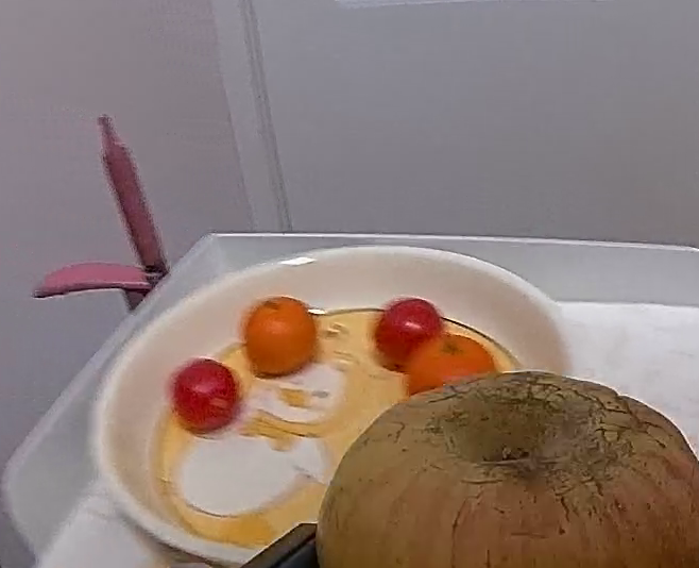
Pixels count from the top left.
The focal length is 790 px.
Estimate the distance from the camera to the surface at [182, 123]. In feet, please. Return JSON. Answer: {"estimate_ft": 4.0}
What's the distance from my viewpoint to the surface at [416, 165], in feet? Return JSON. Answer: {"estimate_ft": 4.3}
Quick one: the surface at [271, 438] or the surface at [518, 182], which is farther out from the camera? Return JSON. Answer: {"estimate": "surface at [518, 182]"}
What's the 3D distance the surface at [416, 188] to the surface at [245, 67], in feet? Return JSON. Answer: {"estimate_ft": 1.2}
